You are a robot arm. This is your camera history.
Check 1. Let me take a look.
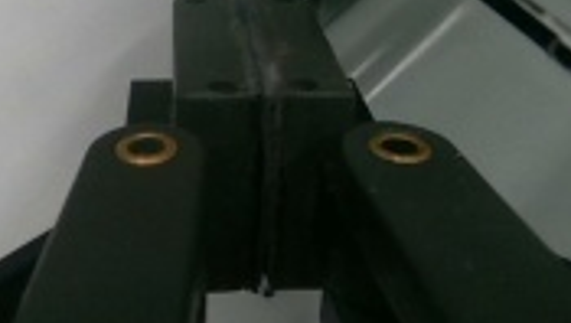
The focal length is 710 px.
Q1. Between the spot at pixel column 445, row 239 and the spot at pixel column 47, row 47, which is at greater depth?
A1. The spot at pixel column 47, row 47.

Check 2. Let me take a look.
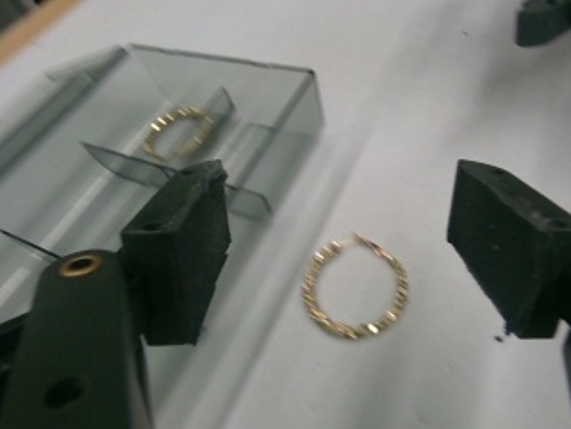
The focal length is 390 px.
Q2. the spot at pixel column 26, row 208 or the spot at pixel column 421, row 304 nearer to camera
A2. The spot at pixel column 421, row 304.

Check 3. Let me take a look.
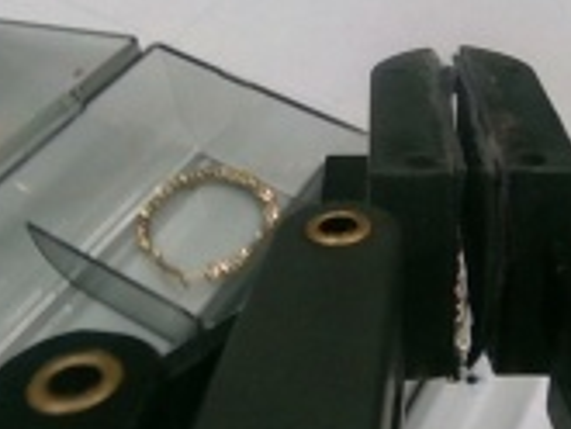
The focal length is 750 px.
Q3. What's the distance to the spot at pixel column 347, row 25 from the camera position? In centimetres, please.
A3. Approx. 29.9 cm.

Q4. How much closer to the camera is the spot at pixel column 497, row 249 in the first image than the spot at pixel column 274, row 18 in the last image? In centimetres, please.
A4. 23.9 cm.

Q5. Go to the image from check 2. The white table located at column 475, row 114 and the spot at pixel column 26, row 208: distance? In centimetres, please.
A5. Approx. 24.2 cm.

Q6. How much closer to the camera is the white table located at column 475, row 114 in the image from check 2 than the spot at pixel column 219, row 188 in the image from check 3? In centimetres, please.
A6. 4.9 cm.

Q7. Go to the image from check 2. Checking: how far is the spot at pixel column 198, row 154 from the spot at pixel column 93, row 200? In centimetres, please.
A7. Approx. 6.5 cm.

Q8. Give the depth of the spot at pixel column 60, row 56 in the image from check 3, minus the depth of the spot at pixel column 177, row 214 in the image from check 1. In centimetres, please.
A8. 23.1 cm.

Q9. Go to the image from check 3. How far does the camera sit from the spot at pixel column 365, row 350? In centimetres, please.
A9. Approx. 6.3 cm.

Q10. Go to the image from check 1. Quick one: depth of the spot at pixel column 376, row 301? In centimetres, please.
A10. Approx. 7.7 cm.

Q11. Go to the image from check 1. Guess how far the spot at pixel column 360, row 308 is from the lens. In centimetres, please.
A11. Approx. 8.0 cm.

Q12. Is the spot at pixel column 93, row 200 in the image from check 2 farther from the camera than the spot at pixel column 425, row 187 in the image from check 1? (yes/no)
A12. Yes.

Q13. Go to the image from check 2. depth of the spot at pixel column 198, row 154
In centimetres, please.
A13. Approx. 22.9 cm.

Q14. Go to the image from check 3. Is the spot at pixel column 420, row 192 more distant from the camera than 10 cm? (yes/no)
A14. No.

